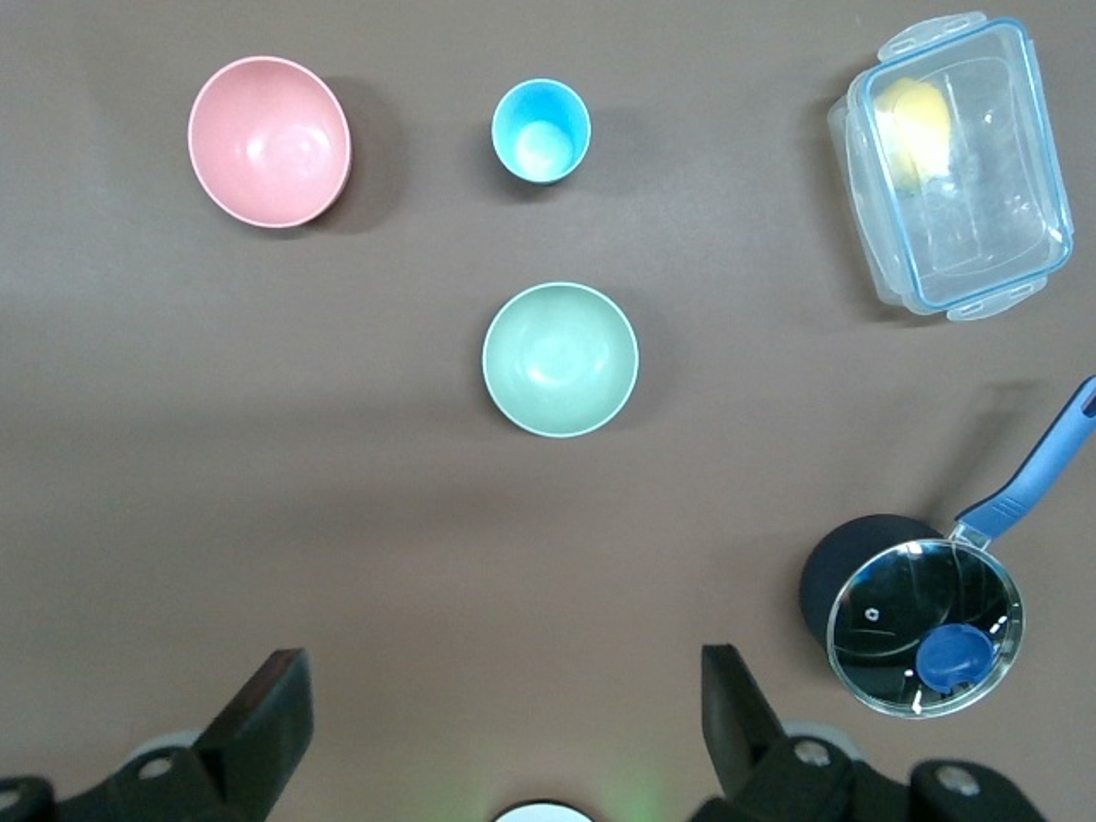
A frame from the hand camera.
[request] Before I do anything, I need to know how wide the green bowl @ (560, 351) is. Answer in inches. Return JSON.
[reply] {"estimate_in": 5.4}
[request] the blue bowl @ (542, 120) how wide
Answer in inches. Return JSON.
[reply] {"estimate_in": 3.2}
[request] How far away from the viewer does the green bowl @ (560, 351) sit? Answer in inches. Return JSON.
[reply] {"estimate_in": 24.3}
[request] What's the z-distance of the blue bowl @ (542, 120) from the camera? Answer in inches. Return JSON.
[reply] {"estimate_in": 22.6}
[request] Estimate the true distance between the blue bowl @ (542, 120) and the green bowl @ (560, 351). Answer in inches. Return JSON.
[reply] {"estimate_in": 8.0}
